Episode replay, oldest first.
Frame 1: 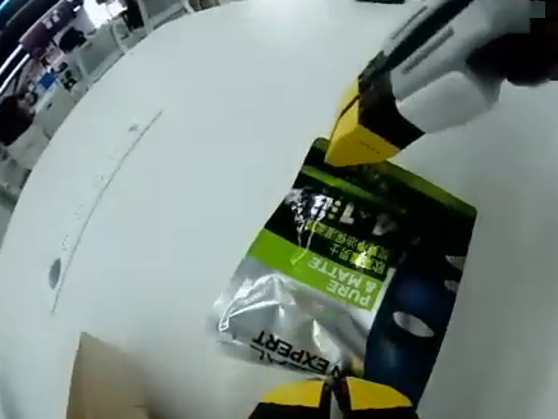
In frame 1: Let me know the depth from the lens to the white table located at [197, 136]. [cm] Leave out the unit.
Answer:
25.8
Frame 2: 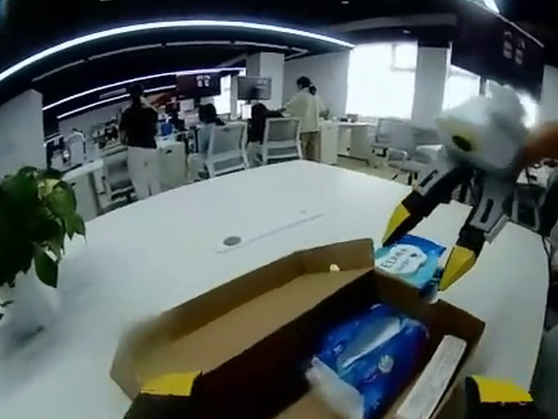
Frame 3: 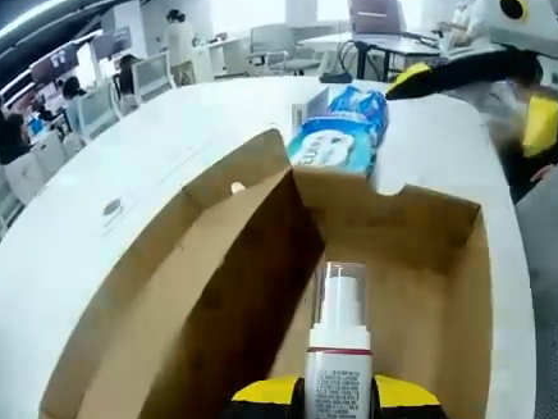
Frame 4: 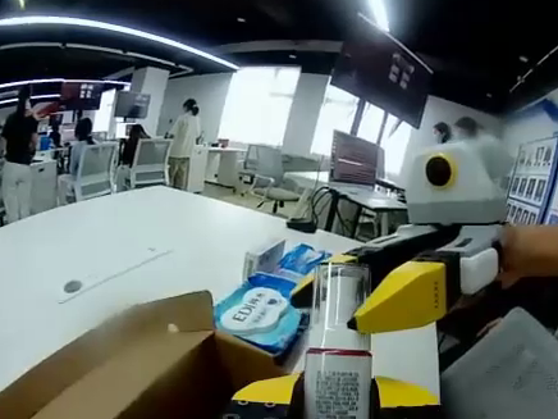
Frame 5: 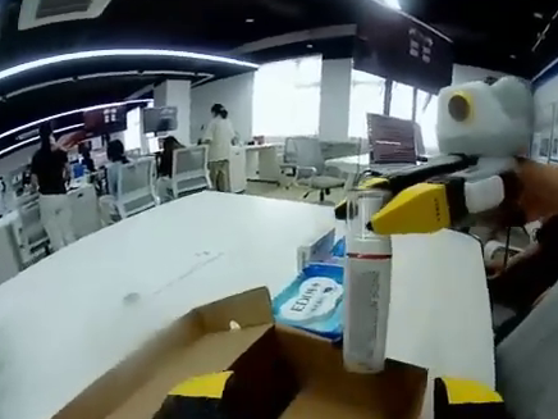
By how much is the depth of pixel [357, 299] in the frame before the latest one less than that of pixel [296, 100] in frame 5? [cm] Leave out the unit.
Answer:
458.6
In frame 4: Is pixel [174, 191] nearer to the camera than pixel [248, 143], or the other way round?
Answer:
pixel [174, 191]
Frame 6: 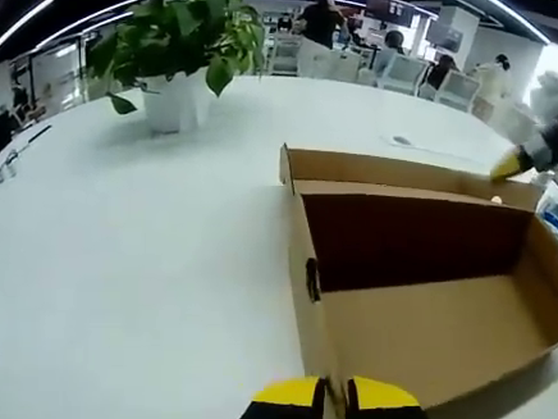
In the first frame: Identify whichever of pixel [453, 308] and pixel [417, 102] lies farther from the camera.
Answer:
pixel [453, 308]
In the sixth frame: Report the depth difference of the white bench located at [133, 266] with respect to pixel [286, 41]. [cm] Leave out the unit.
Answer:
-237.0
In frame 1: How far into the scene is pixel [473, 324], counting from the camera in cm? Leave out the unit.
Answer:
11.1
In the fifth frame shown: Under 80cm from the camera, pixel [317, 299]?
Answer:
Yes.
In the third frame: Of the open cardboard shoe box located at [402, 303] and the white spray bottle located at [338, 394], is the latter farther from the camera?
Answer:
No.
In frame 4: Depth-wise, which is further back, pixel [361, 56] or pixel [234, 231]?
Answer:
pixel [361, 56]
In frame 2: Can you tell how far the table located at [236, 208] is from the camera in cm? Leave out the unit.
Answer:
77.2
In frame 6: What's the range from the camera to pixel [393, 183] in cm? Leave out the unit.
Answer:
35.7
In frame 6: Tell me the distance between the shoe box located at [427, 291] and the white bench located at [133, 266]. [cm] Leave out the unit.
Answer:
30.6
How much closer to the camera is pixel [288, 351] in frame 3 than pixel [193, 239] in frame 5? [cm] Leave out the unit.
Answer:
52.5
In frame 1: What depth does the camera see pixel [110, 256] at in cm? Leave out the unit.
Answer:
22.3
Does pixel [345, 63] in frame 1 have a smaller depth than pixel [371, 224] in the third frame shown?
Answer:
No.
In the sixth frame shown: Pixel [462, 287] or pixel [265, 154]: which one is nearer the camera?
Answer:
pixel [462, 287]
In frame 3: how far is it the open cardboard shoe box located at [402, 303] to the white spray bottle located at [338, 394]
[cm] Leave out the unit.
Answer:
14.6
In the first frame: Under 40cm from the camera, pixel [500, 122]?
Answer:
Yes.
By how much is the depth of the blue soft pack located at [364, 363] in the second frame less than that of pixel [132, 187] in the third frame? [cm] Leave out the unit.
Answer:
22.3
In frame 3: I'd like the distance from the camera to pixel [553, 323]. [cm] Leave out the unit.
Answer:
14.9
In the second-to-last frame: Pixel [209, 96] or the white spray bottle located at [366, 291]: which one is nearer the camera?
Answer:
white spray bottle located at [366, 291]
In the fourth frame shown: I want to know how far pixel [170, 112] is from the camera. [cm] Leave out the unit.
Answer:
545.6
